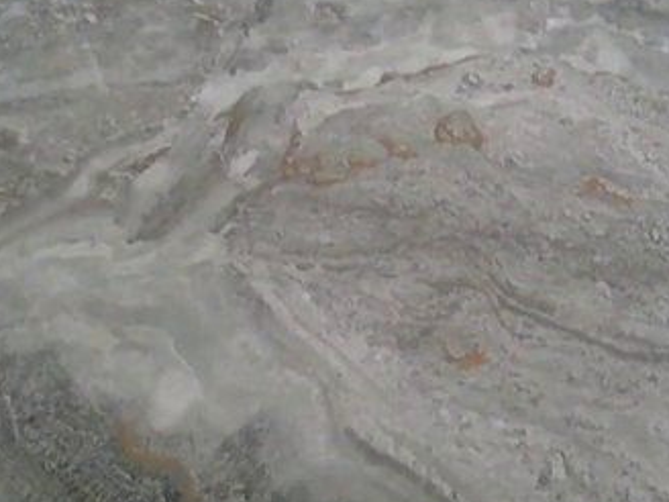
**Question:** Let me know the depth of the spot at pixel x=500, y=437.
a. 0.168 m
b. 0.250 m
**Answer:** a.

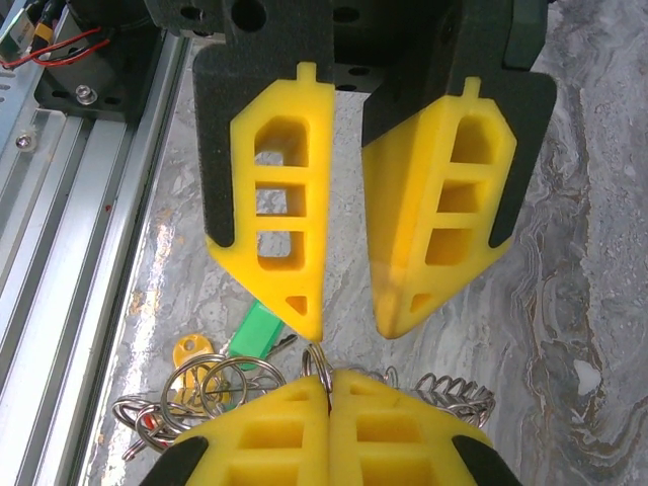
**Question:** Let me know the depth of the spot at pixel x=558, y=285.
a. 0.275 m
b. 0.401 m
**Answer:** a.

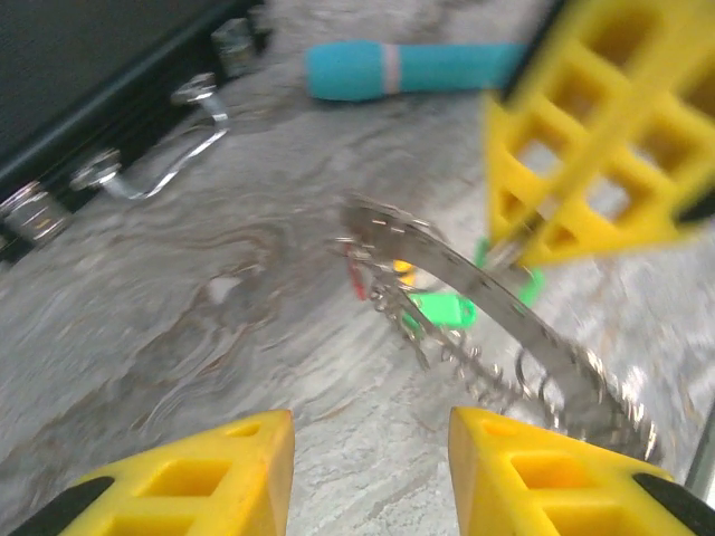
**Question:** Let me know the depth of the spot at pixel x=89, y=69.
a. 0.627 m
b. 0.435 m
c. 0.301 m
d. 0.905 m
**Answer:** c.

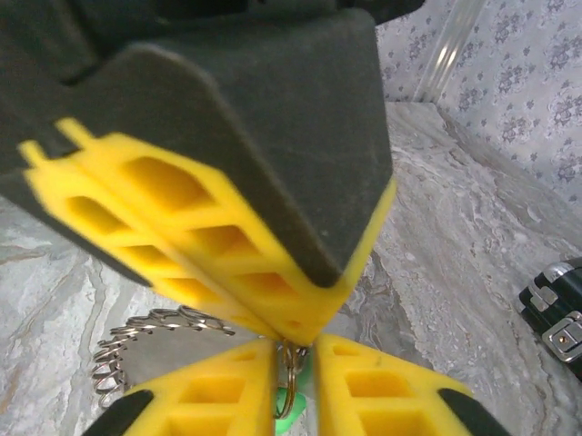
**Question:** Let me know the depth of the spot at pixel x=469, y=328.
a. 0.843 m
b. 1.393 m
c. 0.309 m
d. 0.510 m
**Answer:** c.

